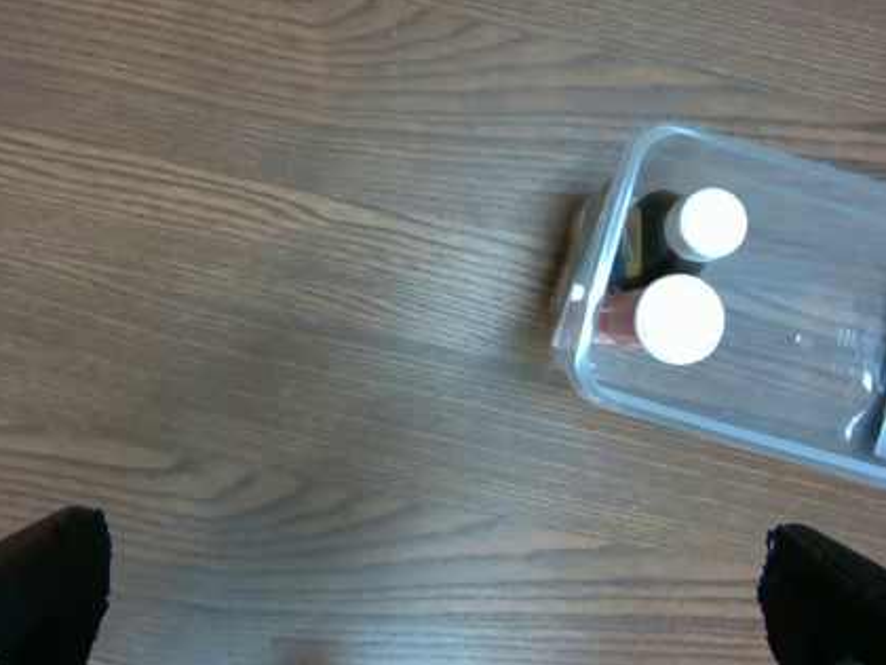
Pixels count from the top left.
Give me the fingertip distance to the bottle at (680, 229). Reply in plain English.
Answer:
Distance from the claw tips to the bottle at (680, 229) is estimated at 23.1 cm.
